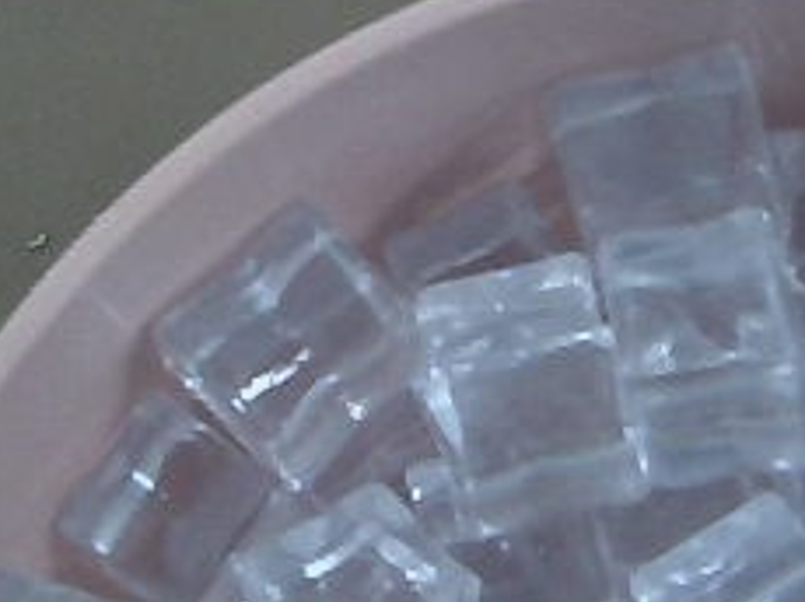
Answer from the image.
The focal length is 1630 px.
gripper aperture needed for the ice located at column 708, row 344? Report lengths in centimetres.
2.1 centimetres

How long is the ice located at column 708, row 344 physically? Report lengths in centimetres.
2.9 centimetres

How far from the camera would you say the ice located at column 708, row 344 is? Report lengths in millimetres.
187 millimetres

